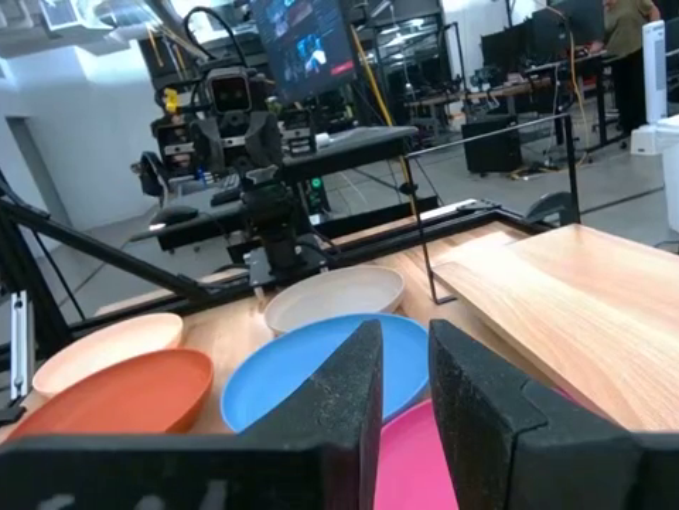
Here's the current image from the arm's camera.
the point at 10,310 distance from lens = 67.7 cm.
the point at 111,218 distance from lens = 493.0 cm.
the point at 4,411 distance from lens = 56.2 cm.
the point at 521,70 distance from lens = 404.4 cm.
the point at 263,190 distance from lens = 71.8 cm.
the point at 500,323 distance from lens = 38.3 cm.
